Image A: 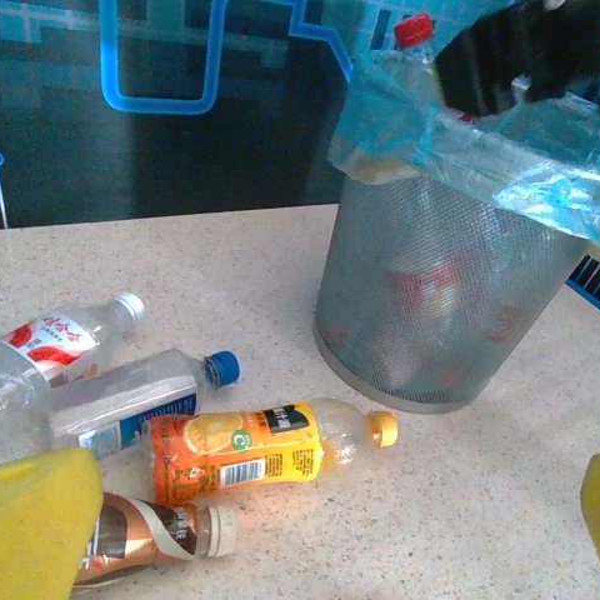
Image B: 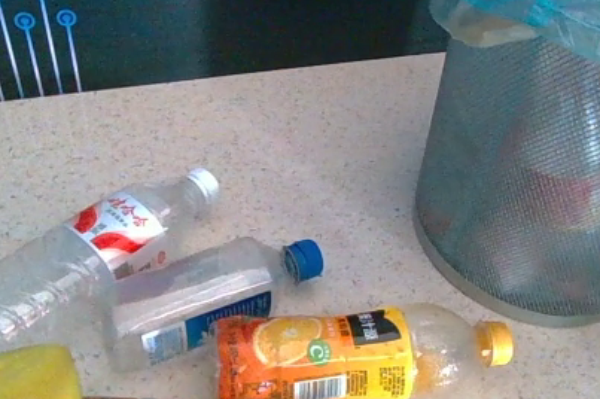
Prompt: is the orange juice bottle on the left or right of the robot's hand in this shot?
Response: Right

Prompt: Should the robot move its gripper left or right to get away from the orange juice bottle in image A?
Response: Right

